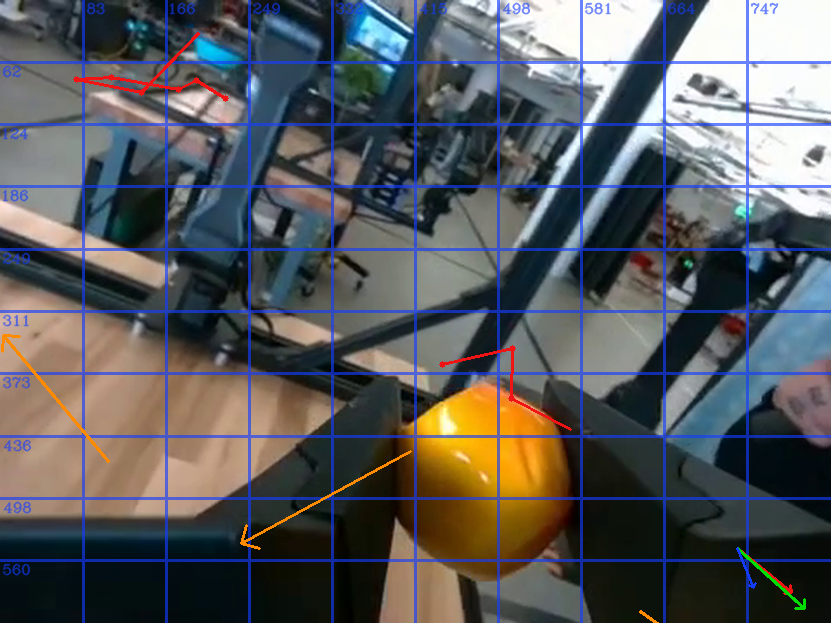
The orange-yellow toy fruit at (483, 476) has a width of 0.03 meters.
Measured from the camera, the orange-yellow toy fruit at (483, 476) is 0.09 meters away.
